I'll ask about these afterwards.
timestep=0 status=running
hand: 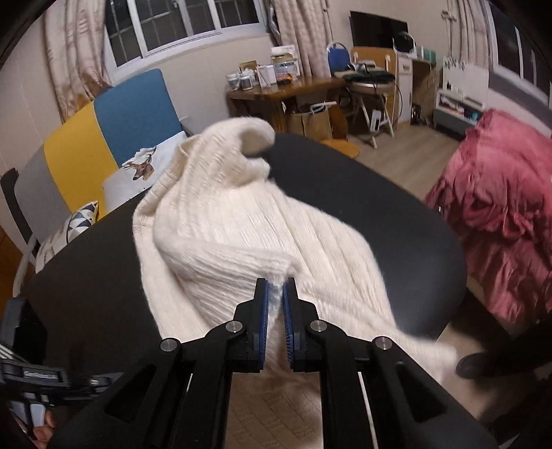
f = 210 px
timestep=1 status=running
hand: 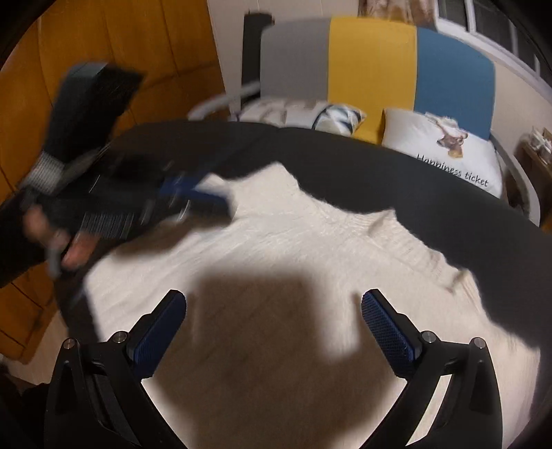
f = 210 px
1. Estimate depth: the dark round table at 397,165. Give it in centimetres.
Approximately 28.5 centimeters.
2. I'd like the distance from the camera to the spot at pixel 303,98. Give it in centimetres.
The spot at pixel 303,98 sits about 85.1 centimeters away.
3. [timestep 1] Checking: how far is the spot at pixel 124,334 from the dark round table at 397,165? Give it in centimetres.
Looks like 37.2 centimeters.
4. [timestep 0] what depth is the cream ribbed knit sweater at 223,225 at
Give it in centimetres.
Maybe 21.7 centimeters.
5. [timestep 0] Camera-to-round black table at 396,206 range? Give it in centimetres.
Around 25.2 centimeters.
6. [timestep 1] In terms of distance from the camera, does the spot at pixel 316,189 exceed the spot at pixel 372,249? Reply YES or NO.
YES
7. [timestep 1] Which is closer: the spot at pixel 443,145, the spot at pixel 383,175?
Going with the spot at pixel 383,175.
